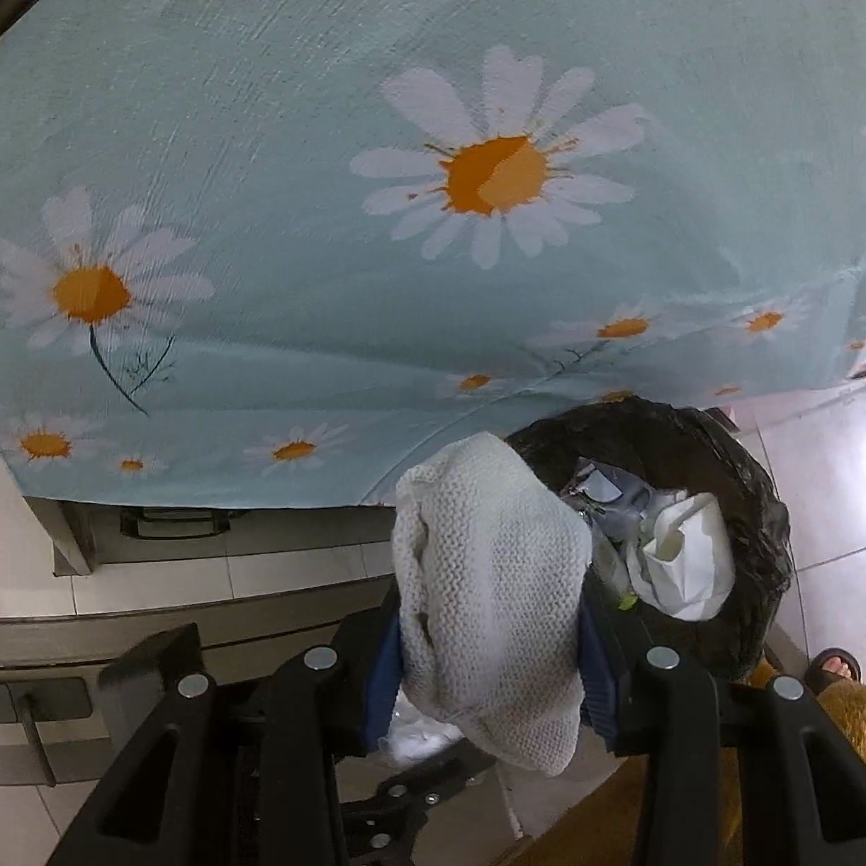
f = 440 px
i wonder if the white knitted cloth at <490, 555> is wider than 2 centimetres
Yes
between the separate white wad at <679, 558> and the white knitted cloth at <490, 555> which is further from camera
The separate white wad
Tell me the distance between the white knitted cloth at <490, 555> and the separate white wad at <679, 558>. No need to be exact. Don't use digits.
Twenty-four centimetres
